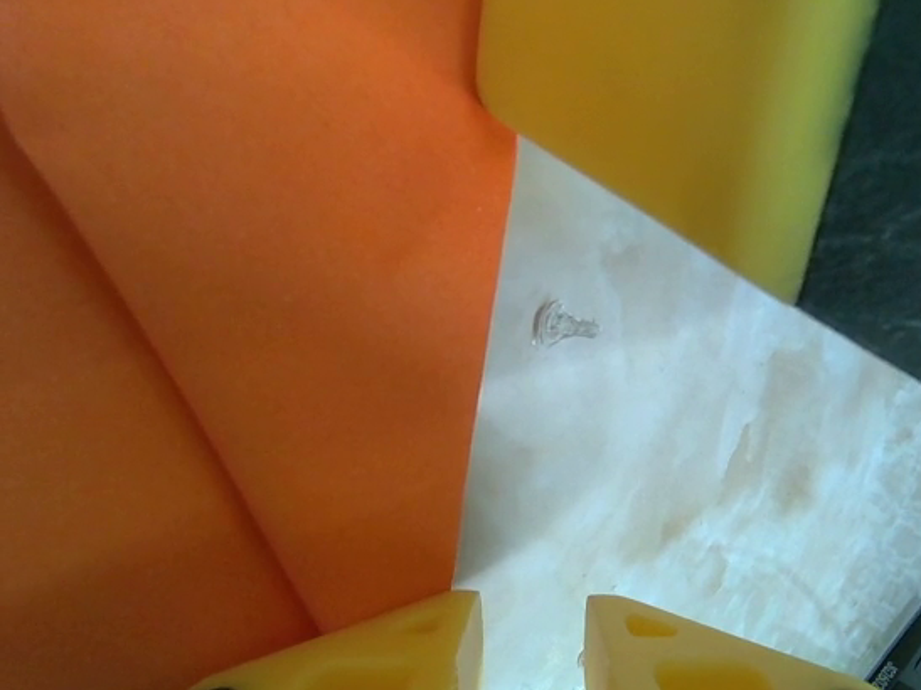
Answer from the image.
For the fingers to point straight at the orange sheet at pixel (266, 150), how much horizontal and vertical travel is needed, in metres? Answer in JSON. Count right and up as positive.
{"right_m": -0.025, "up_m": 0.065}
